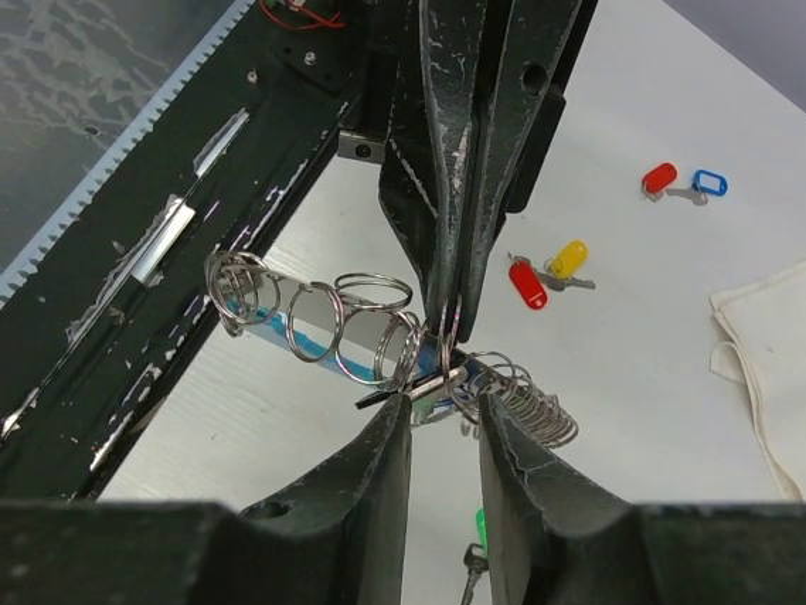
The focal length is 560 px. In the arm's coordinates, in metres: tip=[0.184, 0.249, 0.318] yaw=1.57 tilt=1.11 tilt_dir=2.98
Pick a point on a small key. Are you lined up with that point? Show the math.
Small key: at (476, 563)
Spot straight below the gripper: (427, 409)
Error right in the picture ≈ 0.124 m
Error up in the picture ≈ -0.102 m
Picture right, in the arm's axes = (cos(yaw), sin(yaw)) = (cos(1.57), sin(1.57)) = (0.001, 1.000)
Picture up, in the arm's axes = (-sin(yaw), cos(yaw)) = (-1.000, 0.001)
Move = error right × picture right + error up × picture up = 0.124 × (0.001, 1.000) + (-0.102) × (-1.000, 0.001) = (0.102, 0.124) m
New position = tip + move = (0.184, 0.249) + (0.102, 0.124) = (0.286, 0.373) m
Length of the move = √(0.102² + 0.124²) = 0.161 m
Lined up (within 0.02 m)? 0.161 ≥ 0.02, so no
